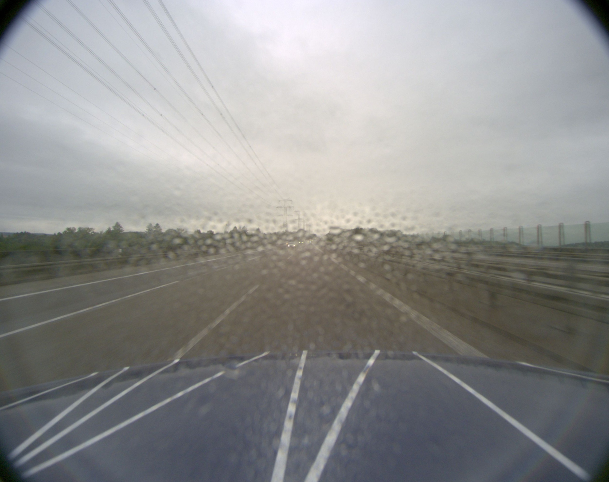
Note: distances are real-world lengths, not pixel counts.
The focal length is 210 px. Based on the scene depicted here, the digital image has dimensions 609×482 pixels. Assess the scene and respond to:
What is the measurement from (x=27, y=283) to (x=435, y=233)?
51741mm

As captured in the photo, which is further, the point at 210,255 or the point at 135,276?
the point at 210,255

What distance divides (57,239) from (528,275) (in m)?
120

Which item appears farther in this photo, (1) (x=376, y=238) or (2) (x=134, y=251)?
(1) (x=376, y=238)

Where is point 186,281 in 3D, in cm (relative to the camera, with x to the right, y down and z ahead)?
(-538, 172, 966)

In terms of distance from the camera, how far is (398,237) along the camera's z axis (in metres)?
61.5

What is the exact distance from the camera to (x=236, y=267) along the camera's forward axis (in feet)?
48.5

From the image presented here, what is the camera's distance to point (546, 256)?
22.7 meters

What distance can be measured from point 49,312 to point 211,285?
13.7 ft

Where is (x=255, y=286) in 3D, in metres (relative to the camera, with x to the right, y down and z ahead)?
(-1.92, 1.65, 8.27)

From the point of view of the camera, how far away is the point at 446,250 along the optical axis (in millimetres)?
38070

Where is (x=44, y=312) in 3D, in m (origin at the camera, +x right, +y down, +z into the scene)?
(-6.98, 1.83, 5.71)

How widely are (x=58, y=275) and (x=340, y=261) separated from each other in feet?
57.0

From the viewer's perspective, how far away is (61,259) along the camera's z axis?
13.2m

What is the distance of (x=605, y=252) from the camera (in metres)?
18.2

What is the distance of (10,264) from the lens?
11.0 metres

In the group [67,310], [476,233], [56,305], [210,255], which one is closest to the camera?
[67,310]

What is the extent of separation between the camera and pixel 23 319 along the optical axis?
17.1ft

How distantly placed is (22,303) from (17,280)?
262 inches

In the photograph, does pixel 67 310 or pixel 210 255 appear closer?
pixel 67 310

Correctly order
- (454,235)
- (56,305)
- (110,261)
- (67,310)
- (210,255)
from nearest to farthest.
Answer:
(67,310), (56,305), (110,261), (210,255), (454,235)

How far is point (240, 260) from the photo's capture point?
66.4 feet

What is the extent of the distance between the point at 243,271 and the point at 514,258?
29060 millimetres
